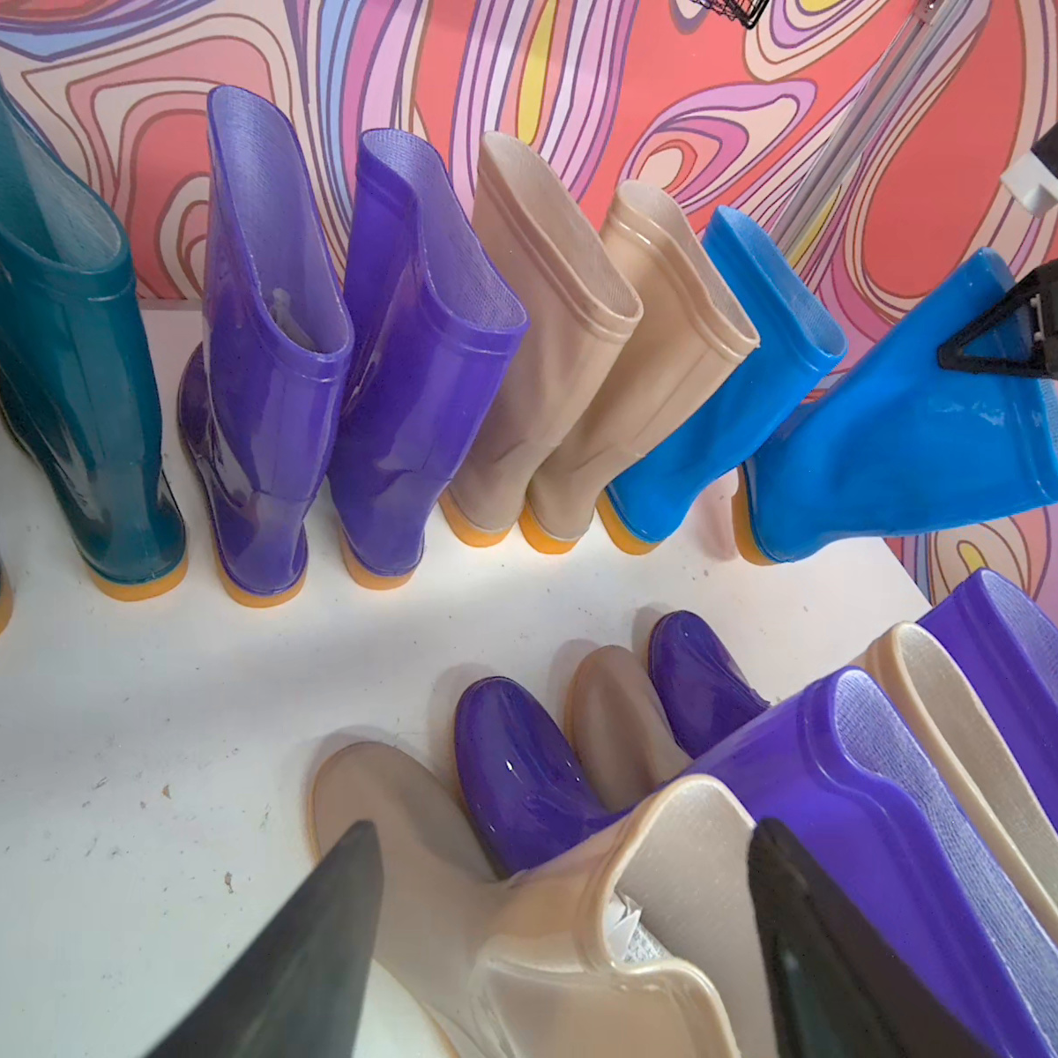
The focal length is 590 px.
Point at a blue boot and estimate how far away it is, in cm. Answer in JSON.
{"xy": [923, 450], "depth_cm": 44.5}
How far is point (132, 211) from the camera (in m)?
0.515
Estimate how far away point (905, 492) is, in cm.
45.7
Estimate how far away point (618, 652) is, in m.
0.487
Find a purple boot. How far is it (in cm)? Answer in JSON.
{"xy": [271, 361], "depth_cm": 24.2}
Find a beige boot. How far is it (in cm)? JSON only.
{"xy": [694, 336], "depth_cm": 38.3}
